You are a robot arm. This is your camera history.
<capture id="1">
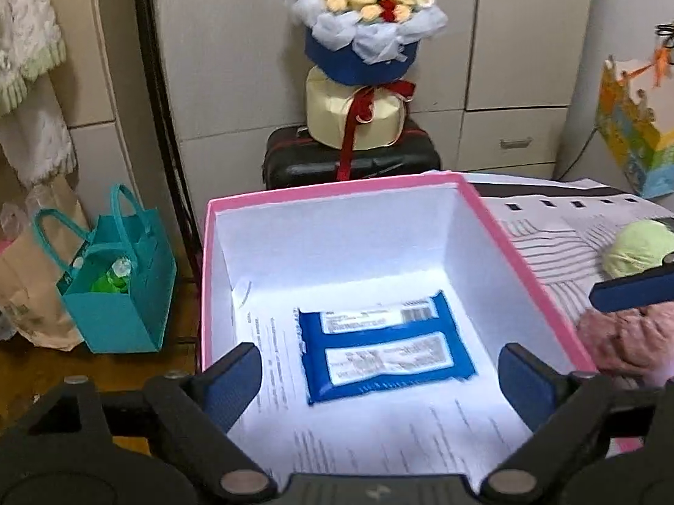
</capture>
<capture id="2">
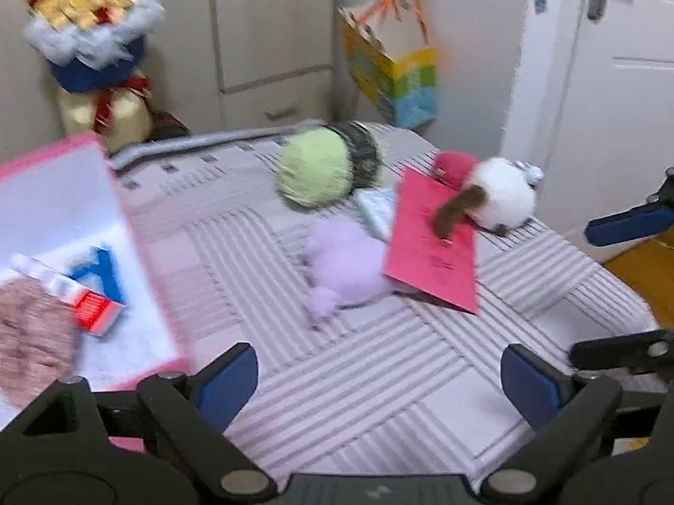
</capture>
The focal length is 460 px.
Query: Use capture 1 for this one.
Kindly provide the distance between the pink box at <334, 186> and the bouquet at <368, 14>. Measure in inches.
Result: 17.2
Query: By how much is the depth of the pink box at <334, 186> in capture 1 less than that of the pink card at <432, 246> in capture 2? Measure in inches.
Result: 2.4
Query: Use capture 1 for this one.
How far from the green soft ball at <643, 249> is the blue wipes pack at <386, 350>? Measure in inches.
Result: 10.4
